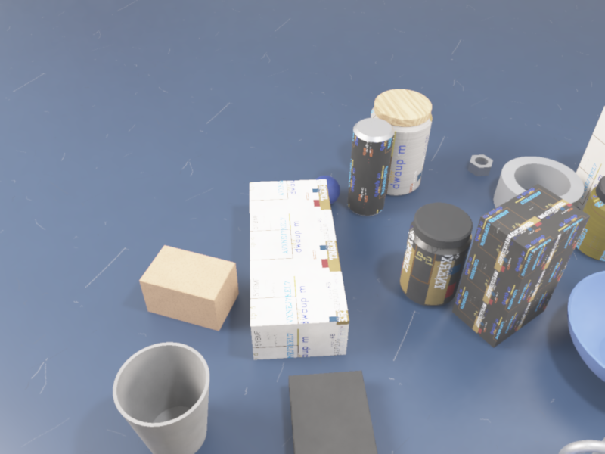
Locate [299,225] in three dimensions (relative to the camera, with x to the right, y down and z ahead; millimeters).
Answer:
(-3, -2, 695)

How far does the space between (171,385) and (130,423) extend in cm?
8.2

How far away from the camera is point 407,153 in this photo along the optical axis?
77.8cm

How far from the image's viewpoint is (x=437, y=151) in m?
0.92

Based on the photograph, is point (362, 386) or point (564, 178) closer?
point (362, 386)

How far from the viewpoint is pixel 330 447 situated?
0.53 meters

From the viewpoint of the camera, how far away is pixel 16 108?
3.293 ft

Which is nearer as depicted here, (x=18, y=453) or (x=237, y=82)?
(x=18, y=453)

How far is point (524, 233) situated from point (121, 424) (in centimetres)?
44.6

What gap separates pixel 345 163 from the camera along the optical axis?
0.89 meters

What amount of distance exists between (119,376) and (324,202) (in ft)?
1.11

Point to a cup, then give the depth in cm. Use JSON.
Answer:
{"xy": [165, 397], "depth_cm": 56.7}

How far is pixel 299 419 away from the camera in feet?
1.80

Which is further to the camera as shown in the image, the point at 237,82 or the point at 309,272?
the point at 237,82

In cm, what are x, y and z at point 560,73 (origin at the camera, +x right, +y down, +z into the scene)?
(50.9, -30.3, 111.3)

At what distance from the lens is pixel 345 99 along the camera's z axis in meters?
1.03

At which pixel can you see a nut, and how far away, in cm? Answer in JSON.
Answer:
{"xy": [480, 165], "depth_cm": 86.4}

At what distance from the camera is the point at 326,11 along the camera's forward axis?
4.348 feet

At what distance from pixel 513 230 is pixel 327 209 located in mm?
240

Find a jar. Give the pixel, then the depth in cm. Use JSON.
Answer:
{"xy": [407, 136], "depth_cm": 75.7}
